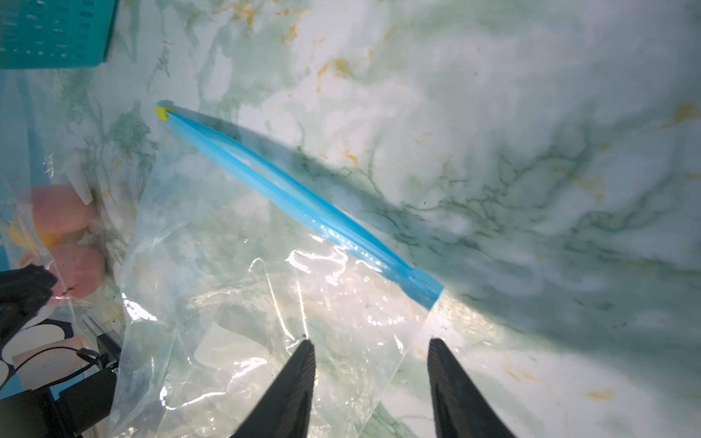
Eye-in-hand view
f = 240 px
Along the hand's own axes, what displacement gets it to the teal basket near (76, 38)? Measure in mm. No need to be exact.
260 millimetres to the left; 120 millimetres up; 196 millimetres forward.
